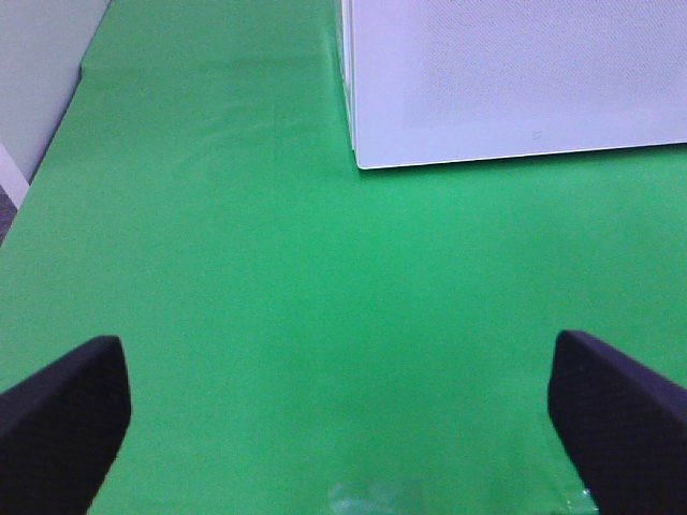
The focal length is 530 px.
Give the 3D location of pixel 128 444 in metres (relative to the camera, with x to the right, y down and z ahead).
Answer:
(-0.149, 0.147, 0.373)

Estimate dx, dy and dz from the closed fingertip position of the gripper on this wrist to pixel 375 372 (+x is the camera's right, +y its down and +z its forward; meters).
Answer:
(0.025, 0.072, 0.278)

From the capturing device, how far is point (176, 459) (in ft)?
1.192

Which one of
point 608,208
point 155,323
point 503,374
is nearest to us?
point 503,374

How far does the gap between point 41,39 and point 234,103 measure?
245 mm

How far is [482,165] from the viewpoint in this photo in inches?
21.80

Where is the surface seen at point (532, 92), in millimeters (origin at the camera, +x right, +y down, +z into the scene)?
(178, -132, 495)

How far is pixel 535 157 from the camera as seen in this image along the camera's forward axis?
21.94 inches

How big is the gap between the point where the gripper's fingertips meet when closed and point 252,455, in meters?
0.275

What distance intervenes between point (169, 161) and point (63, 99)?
0.719ft

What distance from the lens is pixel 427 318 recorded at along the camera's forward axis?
1.410ft

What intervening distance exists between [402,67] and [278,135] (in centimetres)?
19.2

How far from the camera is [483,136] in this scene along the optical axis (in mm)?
528

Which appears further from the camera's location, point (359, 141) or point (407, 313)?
point (359, 141)

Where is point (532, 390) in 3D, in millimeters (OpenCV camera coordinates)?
(138, 112, 383)

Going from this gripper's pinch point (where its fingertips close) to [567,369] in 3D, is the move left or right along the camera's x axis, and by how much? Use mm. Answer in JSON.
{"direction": "right", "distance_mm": 49}

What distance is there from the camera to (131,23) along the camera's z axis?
0.834m

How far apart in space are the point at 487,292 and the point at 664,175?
236 mm

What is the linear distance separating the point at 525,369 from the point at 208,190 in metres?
0.350

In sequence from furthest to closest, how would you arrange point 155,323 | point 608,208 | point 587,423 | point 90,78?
point 90,78
point 608,208
point 155,323
point 587,423

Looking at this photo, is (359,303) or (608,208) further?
(608,208)

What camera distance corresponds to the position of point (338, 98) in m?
0.658

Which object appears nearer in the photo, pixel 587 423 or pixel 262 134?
pixel 587 423

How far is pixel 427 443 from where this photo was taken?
36.1 cm

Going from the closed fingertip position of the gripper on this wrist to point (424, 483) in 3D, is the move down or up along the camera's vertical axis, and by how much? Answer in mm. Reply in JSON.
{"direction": "down", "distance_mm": 129}

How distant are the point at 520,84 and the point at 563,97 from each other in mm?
47

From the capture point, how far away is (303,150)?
1.936 ft
